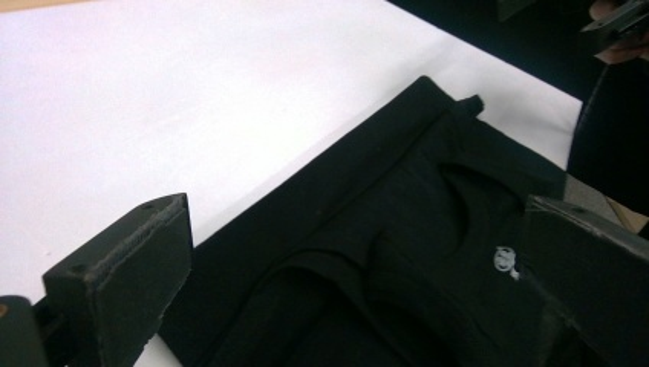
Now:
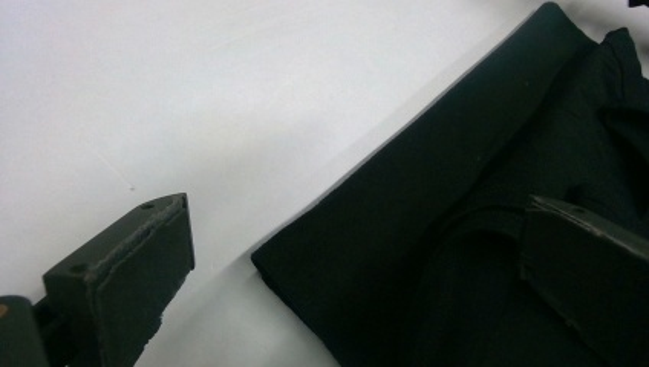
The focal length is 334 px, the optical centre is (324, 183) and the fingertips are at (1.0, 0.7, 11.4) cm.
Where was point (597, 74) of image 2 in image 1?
[439, 136]
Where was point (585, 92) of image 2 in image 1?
[425, 151]
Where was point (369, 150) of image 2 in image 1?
[239, 211]
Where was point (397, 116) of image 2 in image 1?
[268, 183]
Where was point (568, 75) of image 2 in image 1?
[419, 138]
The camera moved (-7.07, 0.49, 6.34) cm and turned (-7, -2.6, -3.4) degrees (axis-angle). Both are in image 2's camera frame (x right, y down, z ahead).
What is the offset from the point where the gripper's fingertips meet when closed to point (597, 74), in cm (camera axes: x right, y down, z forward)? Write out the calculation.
Same point in image 1: (439, 136)
Lens distortion: small
Without the rotation = (439, 136) rotated by (7, 2.6, 3.4) degrees = (463, 100)
Disparity in x = 463 - 597 = -134 px
Pixels from centre = 463 - 324 = 139 px
Depth = (focal length × move right - pixels from centre × move ahead) / disparity = (334 × (-7.07) - 139 × 6.34) / (-134) = (-2361.38 - 881.26) / (-134) = -3242.64 / (-134) = 24.2 cm
Right of the camera ≈ 20.1 cm
Down from the camera ≈ -8.1 cm
Offset = (right, down, depth) - fingertips = (20.1, -8.1, 24.2) - (1.0, 0.7, 11.4) = (19.1, -8.8, 12.8) cm
If I closed now, would that point be between the fingertips? no
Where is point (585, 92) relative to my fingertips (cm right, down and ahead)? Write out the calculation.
Same point in image 1: (425, 151)
Lens distortion: small
Without the rotation = (425, 151) rotated by (7, 2.6, 3.4) degrees = (447, 115)
Disparity in x = 447 - 585 = -138 px
Pixels from centre = 447 - 324 = 123 px
Depth = (focal length × move right - pixels from centre × move ahead) / disparity = (334 × (-7.07) - 123 × 6.34) / (-138) = (-2361.38 - 779.82) / (-138) = -3141.2 / (-138) = 22.8 cm
Right of the camera ≈ 18.1 cm
Down from the camera ≈ -6.3 cm
Offset = (right, down, depth) - fingertips = (18.1, -6.3, 22.8) - (1.0, 0.7, 11.4) = (17.1, -7.0, 11.4) cm
If I closed now, would that point be between the fingertips? no
